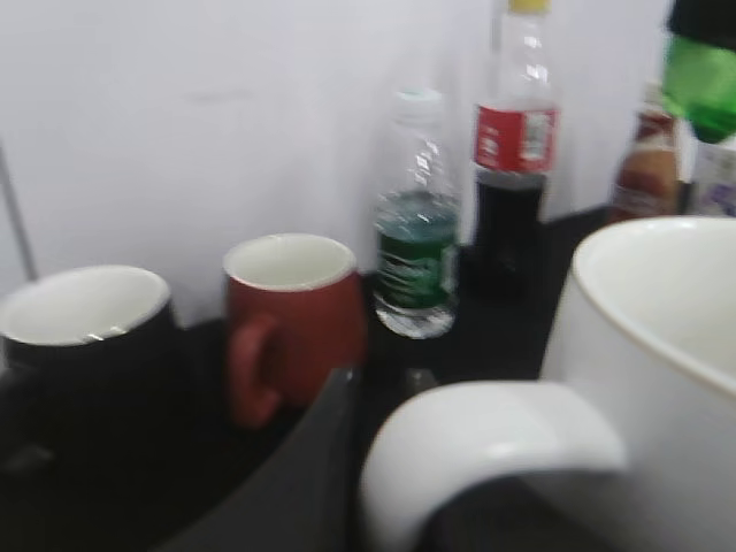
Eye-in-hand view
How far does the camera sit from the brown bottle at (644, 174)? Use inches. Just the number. 18.6
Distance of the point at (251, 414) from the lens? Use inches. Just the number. 11.5
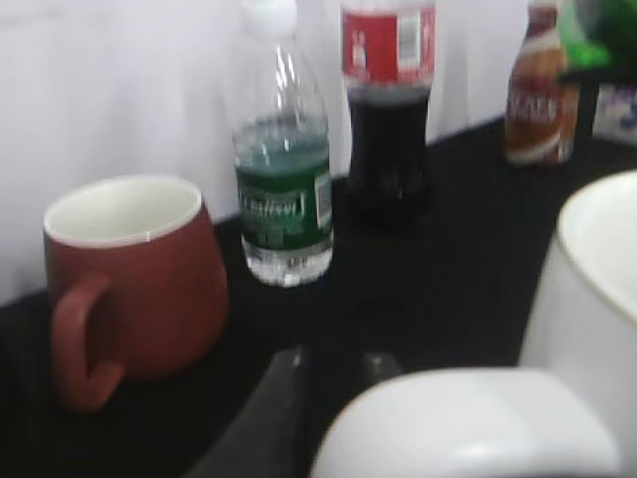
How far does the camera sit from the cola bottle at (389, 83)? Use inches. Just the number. 16.2
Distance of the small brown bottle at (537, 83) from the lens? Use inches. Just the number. 19.2
